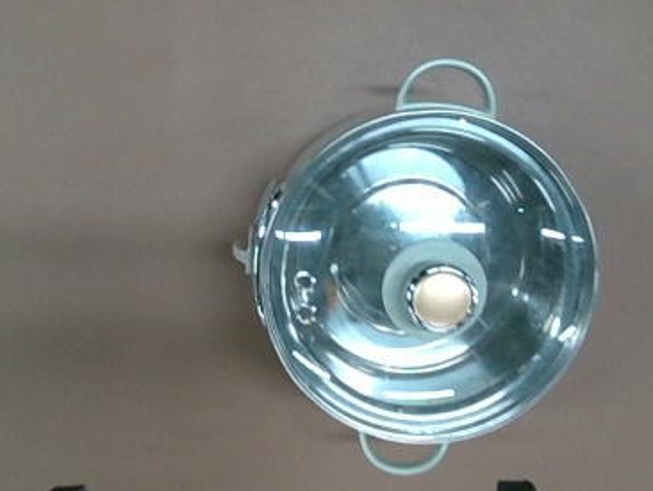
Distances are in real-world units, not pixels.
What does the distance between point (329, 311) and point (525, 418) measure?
268 millimetres

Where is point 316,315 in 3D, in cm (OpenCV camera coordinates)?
(-0.7, 4.9, 49.2)

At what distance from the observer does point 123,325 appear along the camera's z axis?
2.050 feet

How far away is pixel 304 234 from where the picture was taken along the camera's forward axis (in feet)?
1.731

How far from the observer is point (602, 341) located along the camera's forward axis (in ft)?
2.086

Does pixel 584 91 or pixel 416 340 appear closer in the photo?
pixel 416 340

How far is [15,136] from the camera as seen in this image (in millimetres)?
599

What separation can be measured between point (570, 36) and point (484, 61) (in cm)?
7.8

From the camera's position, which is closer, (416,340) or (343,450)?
(416,340)

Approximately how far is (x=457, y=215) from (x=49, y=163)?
356 mm

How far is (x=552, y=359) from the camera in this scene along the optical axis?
50.9 cm

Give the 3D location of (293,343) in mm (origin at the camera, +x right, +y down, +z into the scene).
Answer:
(-24, 71, 502)

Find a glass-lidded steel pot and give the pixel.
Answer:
(429, 274)

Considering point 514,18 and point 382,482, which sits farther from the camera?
point 382,482

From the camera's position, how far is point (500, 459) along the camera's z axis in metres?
0.650

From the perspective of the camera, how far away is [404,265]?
45.7 centimetres

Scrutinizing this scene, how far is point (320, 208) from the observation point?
0.546 m

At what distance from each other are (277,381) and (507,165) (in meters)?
0.288
